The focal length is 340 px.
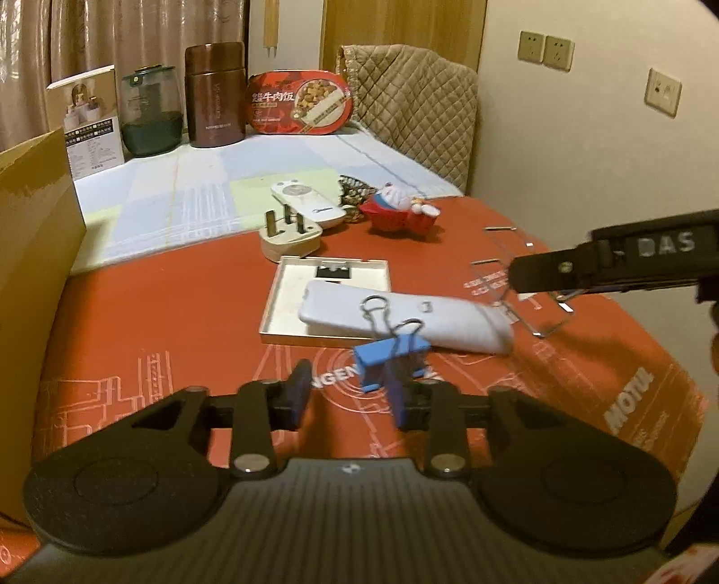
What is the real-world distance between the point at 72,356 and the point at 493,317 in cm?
30.0

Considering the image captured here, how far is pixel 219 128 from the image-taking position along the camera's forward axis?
51.7 centimetres

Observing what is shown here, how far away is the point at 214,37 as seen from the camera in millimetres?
1077

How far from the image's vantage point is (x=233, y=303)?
9.41 inches

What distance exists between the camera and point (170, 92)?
468 millimetres

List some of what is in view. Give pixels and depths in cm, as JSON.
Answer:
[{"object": "red mat", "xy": [179, 314], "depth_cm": 22.3}, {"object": "white remote", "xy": [404, 320], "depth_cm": 20.4}]

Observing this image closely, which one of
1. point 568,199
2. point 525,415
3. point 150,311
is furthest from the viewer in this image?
point 568,199

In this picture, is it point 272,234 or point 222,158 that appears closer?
point 272,234

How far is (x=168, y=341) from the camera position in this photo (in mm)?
203

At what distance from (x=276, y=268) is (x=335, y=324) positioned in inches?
3.85

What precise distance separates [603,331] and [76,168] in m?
0.77

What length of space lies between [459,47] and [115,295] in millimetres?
989

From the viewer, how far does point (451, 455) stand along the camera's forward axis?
6.2cm

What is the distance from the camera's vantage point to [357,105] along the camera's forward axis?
2.195 ft

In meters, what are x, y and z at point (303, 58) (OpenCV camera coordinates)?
(-0.121, -0.578, 0.708)

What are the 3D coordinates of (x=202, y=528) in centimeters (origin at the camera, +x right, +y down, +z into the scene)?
(-2.4, 3.9, 3.9)

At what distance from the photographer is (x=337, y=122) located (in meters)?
0.59
